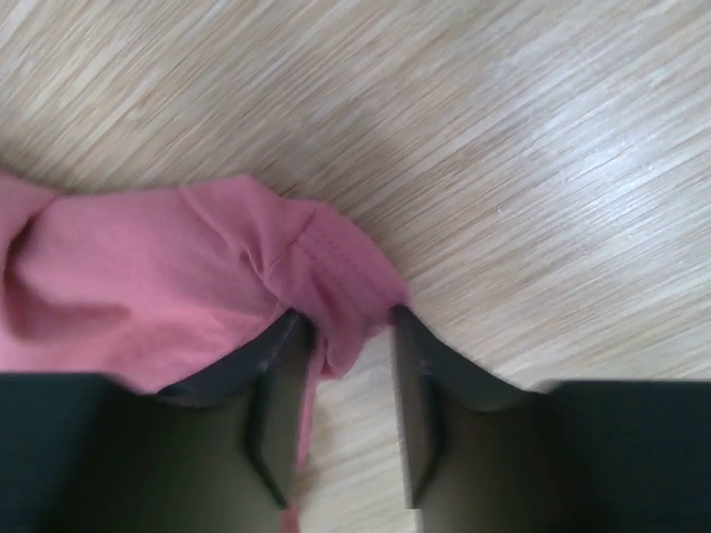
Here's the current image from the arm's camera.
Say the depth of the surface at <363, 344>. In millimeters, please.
167

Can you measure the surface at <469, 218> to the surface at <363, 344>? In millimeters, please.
62

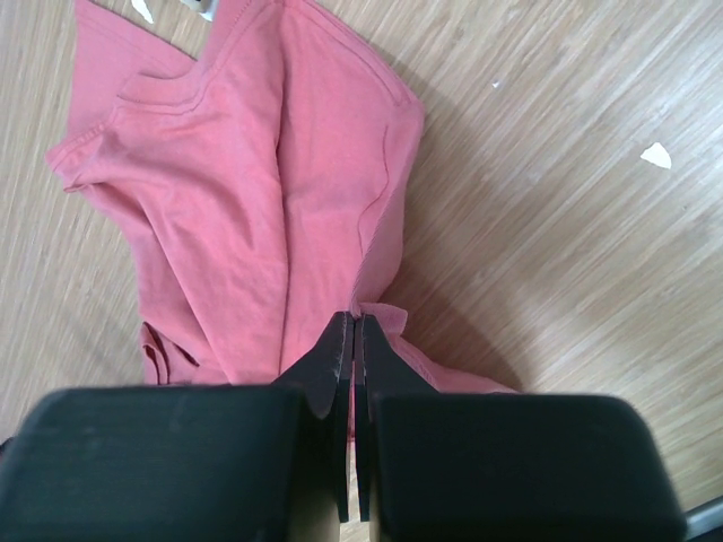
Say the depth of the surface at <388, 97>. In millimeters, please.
271

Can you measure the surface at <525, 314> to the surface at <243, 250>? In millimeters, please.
201

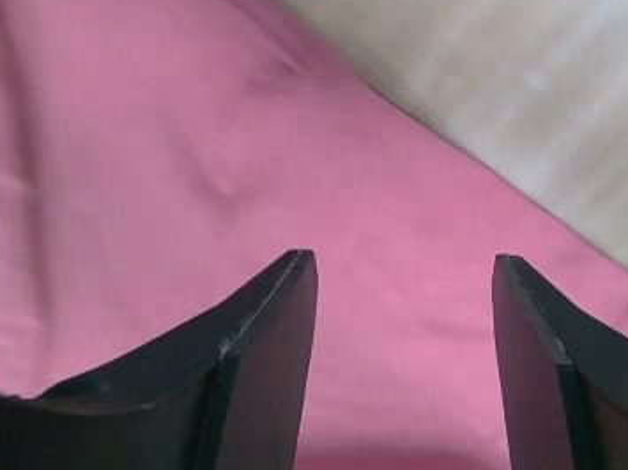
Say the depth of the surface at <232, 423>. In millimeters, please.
89

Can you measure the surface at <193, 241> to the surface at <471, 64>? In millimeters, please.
120

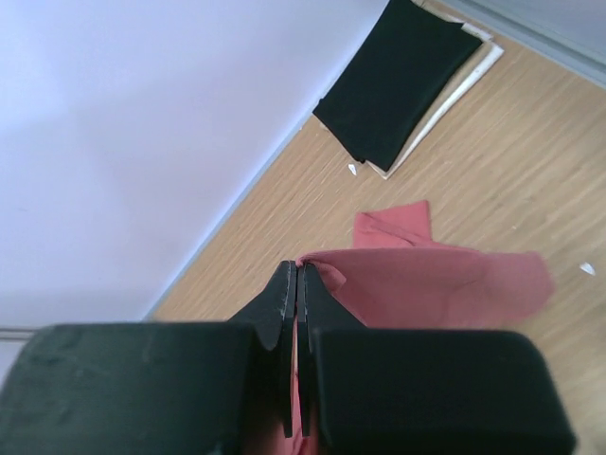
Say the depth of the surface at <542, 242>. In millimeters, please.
443

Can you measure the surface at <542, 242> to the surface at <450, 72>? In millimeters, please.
263

